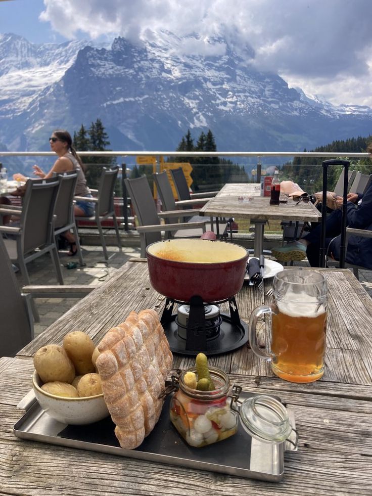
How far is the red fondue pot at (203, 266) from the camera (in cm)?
97.1
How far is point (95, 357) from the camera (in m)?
0.759
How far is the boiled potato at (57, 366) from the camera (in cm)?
74.1
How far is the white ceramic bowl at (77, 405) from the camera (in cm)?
69.3
